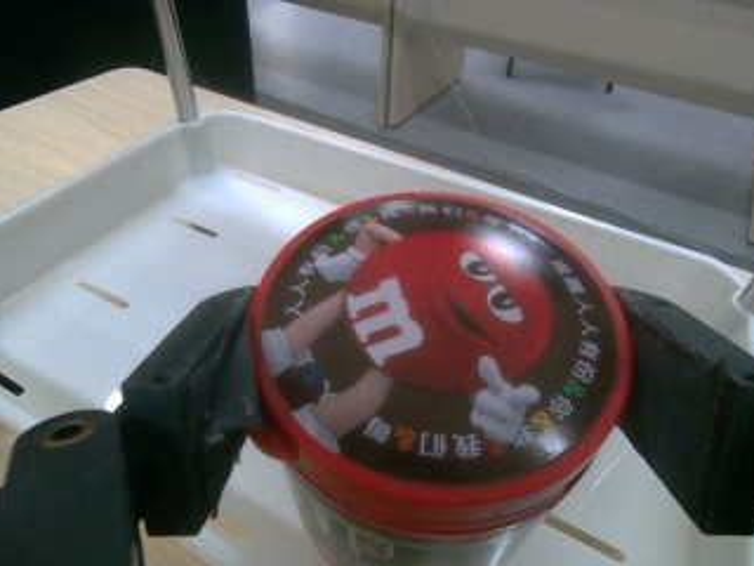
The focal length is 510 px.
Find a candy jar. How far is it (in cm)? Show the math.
Pixel: (439, 343)
Edges: (258, 379), (630, 379)
Span in pixels = 630 - 258 = 372 px
Physical span: about 5.7 cm
Depth = focal length * physical span / span in pixels = 510 * 5.7 / 372 = 7.8 cm
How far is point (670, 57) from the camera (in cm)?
138.2
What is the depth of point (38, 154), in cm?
41.3
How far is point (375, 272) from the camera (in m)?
0.090
